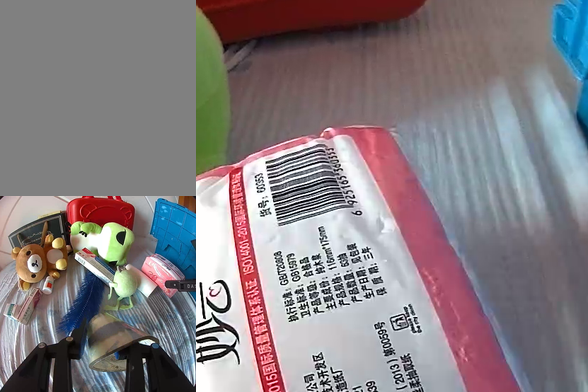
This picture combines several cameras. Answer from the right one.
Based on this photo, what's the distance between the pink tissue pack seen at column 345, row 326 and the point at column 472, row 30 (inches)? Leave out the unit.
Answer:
13
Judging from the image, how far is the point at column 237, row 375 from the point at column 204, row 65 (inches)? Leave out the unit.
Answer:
6
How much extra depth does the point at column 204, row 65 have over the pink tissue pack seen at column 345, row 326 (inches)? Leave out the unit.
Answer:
4
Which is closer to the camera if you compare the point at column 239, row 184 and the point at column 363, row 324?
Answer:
point at column 363, row 324
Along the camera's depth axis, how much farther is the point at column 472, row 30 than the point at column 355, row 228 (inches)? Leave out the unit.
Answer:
10
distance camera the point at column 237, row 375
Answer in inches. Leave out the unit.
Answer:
3
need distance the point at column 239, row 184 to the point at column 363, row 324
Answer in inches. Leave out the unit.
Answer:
2
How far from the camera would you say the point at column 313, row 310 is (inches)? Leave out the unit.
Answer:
4
